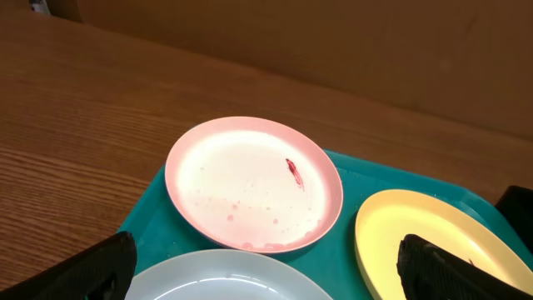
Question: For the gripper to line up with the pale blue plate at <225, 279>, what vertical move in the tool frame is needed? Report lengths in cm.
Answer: down by 11

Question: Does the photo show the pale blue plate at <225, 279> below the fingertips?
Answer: yes

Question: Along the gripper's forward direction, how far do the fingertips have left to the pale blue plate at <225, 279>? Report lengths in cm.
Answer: 7

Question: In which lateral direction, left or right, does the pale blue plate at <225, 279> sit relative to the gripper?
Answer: left

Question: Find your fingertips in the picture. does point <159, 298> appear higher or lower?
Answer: lower

